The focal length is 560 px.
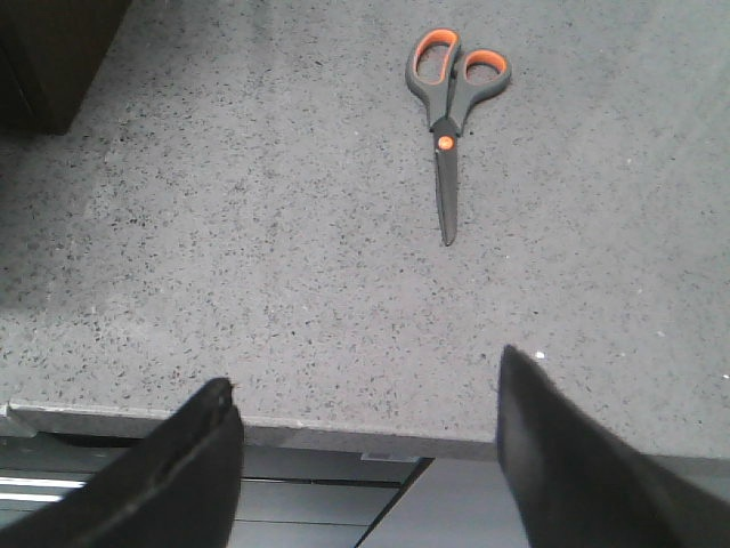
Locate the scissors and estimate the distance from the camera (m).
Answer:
[448,114], 0.399 m

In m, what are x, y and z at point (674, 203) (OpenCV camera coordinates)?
(0.213, -0.039, 0.386)

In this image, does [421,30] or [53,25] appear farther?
[421,30]

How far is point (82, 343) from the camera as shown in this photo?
0.929 feet

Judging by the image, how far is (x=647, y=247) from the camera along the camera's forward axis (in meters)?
0.361

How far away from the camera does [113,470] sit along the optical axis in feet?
0.262

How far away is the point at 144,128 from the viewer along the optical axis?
36.3 cm

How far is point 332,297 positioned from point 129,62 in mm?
230

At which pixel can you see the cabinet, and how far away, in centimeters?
(47, 56), 31.8 centimeters

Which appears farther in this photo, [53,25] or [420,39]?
[420,39]

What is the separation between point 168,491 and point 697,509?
0.219ft

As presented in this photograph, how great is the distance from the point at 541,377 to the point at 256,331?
210 millimetres

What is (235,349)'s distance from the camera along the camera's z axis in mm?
290

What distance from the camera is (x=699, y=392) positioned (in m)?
0.310

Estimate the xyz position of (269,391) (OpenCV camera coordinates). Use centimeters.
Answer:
(-4.6, 6.5, 28.1)

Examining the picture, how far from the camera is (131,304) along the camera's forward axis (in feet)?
0.975

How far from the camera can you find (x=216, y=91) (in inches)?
15.35

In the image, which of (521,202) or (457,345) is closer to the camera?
(457,345)

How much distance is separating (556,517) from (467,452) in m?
0.213
